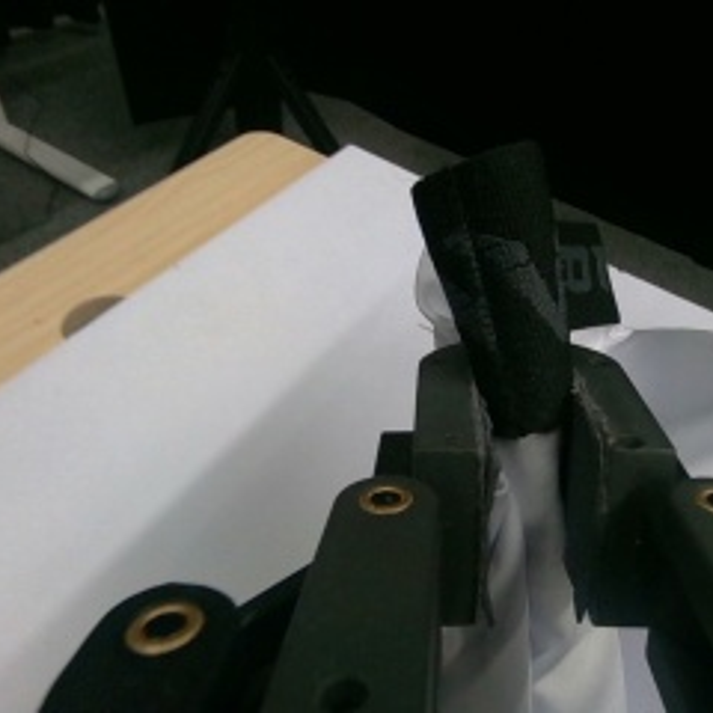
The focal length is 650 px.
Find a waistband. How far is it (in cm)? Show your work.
Position in the image: (503, 280)
Edges: (473, 159), (541, 430)
Size in the image = sqrt((541 - 473)^2 + (430 - 159)^2) = 279 px
Physical size ≈ 3.9 cm
Distance from the camera = focal length * physical size / size in the image = 650 * 3.9 / 279 = 9.1 cm
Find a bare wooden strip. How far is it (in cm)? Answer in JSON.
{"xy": [22, 313], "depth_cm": 40.5}
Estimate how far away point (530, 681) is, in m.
0.080
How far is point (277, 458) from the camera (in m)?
0.343
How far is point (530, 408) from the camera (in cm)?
9.3
